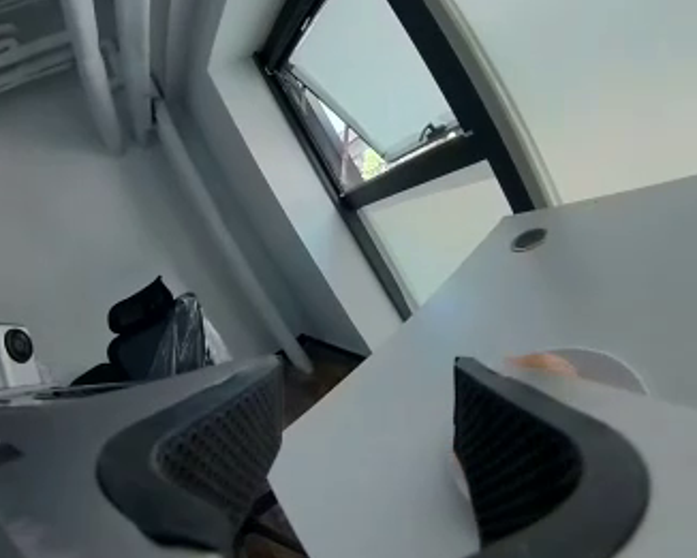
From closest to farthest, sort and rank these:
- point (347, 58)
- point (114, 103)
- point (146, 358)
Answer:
point (347, 58)
point (146, 358)
point (114, 103)

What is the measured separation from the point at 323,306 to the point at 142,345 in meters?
0.92

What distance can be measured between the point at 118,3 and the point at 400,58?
3.467 ft

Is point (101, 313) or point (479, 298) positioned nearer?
point (479, 298)

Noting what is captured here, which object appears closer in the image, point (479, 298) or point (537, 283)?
point (537, 283)

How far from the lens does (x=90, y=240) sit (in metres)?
1.80

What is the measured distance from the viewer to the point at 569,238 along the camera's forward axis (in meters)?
0.39

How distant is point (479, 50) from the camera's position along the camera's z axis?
0.67 metres

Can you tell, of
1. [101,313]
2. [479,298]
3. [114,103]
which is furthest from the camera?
[101,313]

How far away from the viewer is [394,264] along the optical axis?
164.1 cm

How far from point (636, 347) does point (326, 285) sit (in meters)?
1.39

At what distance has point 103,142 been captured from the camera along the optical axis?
5.780 feet

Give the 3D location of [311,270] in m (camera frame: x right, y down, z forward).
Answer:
(-0.184, -0.039, 1.600)

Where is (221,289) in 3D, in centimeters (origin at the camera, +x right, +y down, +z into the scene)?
(-87.3, 9.3, 218.7)

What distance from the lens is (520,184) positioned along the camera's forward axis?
2.544ft

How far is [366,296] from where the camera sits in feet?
5.27

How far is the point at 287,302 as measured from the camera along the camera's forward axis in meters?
2.21

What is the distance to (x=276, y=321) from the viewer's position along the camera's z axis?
202.9cm

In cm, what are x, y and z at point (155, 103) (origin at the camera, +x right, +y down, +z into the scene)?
(-116.5, -97.1, 154.9)

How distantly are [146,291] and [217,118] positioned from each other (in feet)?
2.94

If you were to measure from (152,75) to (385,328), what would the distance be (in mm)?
1880

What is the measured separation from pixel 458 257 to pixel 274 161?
0.90 meters

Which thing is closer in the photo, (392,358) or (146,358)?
(392,358)
